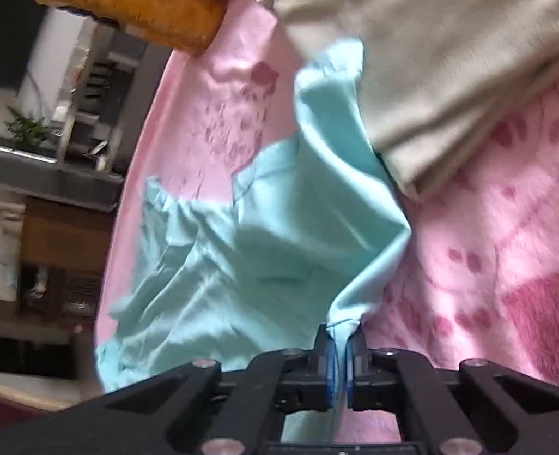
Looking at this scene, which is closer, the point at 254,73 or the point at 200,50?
the point at 254,73

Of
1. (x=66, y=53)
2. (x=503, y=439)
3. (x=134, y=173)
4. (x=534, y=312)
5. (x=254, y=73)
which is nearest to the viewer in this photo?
(x=503, y=439)

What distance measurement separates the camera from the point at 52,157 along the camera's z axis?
2.17 metres

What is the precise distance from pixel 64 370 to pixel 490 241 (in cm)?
435.3

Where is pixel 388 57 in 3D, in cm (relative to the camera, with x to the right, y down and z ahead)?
(4.7, -7.8, 16.8)

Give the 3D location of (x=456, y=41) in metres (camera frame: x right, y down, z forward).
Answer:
(0.069, -0.077, 0.141)

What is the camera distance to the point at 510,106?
12.7 cm

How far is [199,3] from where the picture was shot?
435 mm

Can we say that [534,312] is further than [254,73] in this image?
No

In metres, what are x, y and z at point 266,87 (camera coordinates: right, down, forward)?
(-0.013, -0.111, 0.310)

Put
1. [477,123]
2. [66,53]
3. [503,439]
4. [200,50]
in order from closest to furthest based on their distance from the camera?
[503,439] < [477,123] < [200,50] < [66,53]

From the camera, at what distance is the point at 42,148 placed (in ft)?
7.01

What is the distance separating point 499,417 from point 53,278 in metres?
2.73

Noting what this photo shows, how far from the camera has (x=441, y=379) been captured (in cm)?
7.8

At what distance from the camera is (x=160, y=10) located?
41.9 cm

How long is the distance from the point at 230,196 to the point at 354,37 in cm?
17.5

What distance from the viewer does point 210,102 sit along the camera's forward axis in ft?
1.35

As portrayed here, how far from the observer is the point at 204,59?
1.531 feet

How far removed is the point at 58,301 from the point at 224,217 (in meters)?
2.62

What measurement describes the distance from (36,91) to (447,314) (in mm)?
2591

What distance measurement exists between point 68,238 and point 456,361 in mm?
2503

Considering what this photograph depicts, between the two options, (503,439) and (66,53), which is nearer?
(503,439)

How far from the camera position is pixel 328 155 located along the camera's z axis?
6.72 inches
